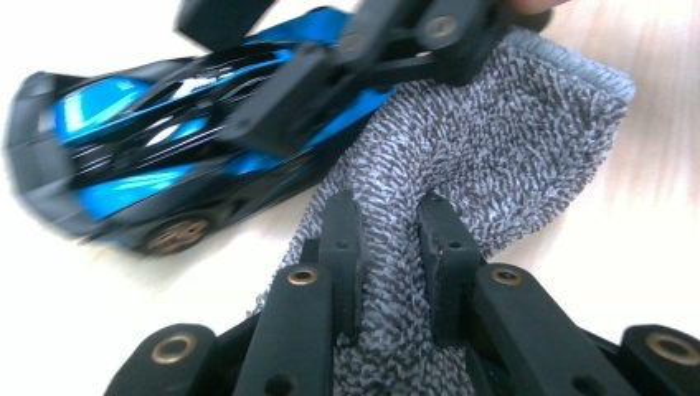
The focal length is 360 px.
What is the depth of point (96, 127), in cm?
11.1
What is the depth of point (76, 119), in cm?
11.4
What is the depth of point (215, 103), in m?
0.117
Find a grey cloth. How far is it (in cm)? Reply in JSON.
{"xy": [499, 142], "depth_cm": 9.3}
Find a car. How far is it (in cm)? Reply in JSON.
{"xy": [127, 175], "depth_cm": 11.1}
